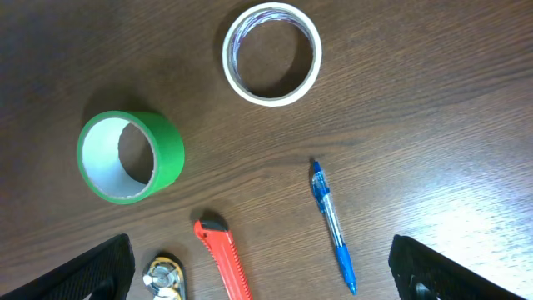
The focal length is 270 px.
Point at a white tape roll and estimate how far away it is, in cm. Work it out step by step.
Pixel: (267, 12)
Endpoints: (222, 54), (321, 54)
Size in the image = 321 − 222 = 99 px
Real size ≈ 9.0 cm
Distance from the camera = focal length × real size / size in the image = 270 × 9.0 / 99 = 24.5 cm
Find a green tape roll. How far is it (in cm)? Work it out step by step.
Pixel: (108, 179)
Endpoints: (130, 112), (130, 202)
Size in the image = 202 − 112 = 90 px
Real size ≈ 8.6 cm
Distance from the camera = focal length × real size / size in the image = 270 × 8.6 / 90 = 25.8 cm
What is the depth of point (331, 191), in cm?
27.3
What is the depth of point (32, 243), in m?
0.348
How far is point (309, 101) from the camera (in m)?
0.265
